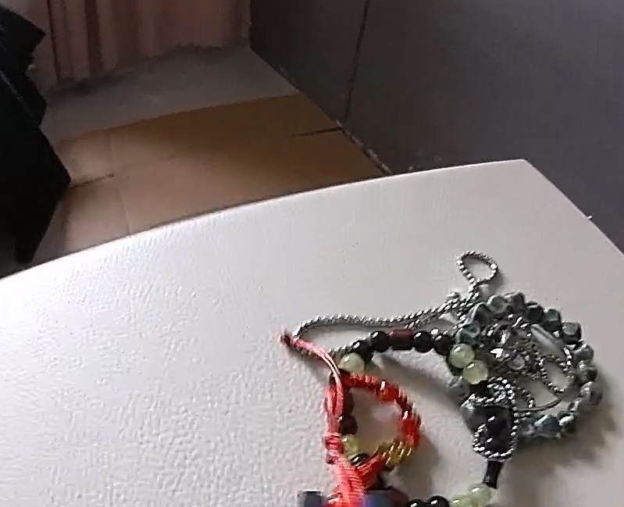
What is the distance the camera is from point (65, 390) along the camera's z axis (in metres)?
0.147

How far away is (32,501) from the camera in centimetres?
11.7

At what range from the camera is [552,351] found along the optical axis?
6.66 inches

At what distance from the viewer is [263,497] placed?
0.127 meters

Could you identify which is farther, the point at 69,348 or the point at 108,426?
the point at 69,348

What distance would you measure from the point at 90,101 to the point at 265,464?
1.434m

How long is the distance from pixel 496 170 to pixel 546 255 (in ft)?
0.235

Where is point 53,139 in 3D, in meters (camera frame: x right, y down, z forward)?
(-0.678, -0.343, 1.134)

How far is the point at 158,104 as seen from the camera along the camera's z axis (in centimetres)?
127.0

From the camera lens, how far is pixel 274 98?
4.325 ft

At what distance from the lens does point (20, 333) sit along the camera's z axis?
0.534 ft

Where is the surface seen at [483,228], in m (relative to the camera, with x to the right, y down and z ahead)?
(0.083, -0.015, 0.227)

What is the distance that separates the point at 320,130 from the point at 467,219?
1010 mm

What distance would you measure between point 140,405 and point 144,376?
0.038 feet

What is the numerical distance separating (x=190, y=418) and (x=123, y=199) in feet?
2.930

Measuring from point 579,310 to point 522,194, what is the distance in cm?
8.4

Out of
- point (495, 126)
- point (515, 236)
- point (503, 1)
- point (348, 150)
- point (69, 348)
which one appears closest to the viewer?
point (69, 348)

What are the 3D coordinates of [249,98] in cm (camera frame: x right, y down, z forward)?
(-17.6, -44.8, 131.1)

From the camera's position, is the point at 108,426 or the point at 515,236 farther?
the point at 515,236

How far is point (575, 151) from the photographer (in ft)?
1.984

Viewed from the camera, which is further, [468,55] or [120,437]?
[468,55]

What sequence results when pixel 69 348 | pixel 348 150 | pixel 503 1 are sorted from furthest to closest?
pixel 348 150
pixel 503 1
pixel 69 348

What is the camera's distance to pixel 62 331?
0.541ft
